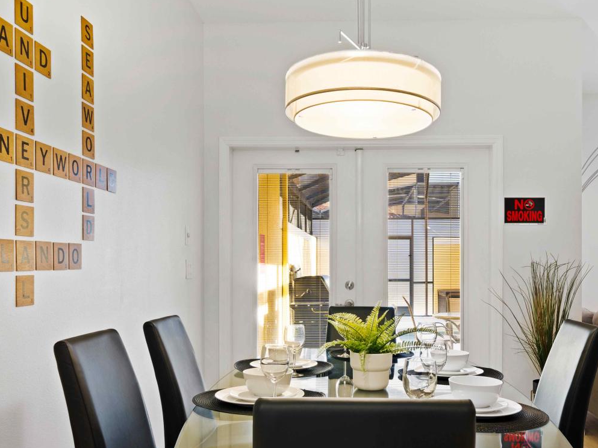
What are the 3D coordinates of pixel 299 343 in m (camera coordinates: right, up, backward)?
(0.00, -0.45, -2.30)

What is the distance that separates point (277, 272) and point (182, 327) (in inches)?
68.2

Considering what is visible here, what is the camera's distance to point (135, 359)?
2.86 metres

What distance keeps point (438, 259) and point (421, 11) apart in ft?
5.23

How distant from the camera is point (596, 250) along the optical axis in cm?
562

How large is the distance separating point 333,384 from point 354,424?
1.09m

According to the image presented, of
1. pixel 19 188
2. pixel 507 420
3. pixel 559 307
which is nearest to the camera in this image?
pixel 507 420

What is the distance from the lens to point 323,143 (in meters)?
4.09

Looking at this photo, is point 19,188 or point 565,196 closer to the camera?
point 19,188

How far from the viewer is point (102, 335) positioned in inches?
69.5

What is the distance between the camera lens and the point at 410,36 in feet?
13.3

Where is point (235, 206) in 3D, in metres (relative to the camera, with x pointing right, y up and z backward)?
(-0.42, 0.11, -4.20)

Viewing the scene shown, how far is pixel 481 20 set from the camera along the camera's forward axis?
158 inches

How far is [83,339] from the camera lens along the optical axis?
1.63 m

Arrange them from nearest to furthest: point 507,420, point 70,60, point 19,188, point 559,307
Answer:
1. point 507,420
2. point 19,188
3. point 70,60
4. point 559,307

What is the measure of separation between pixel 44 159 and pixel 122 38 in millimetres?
948

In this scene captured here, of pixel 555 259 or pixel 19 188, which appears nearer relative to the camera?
pixel 19 188

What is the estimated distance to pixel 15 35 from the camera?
201cm

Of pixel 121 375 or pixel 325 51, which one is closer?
pixel 121 375

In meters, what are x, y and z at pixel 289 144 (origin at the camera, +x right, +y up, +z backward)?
(-0.06, 0.51, -4.08)

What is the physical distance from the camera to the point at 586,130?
571 centimetres

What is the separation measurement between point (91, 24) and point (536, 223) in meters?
2.83

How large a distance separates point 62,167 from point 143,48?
3.49 feet
